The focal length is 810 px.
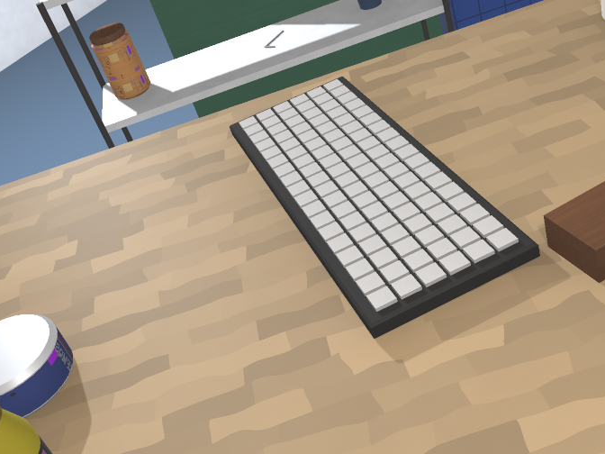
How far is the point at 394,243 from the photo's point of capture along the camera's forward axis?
23.23 inches

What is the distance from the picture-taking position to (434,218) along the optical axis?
60.0 cm

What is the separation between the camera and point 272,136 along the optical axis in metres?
0.778

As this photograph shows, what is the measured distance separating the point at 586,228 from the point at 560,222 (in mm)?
18

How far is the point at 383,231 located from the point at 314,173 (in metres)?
0.115

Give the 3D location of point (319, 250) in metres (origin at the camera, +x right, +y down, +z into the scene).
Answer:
(0.013, 0.018, 0.616)

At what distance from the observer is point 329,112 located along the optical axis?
0.779m

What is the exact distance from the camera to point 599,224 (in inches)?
20.68

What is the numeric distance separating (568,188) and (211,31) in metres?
1.659

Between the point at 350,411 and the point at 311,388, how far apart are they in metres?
0.036

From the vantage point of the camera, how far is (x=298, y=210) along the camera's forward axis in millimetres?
667

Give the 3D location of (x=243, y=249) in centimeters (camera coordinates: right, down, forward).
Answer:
(-4.9, 1.9, 66.9)

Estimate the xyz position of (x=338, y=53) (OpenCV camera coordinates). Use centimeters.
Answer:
(10.0, -47.5, 222.2)

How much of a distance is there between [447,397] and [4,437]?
0.252 meters

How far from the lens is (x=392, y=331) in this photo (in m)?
0.544

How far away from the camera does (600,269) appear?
51.8 cm

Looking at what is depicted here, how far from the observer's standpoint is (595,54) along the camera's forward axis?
755 mm
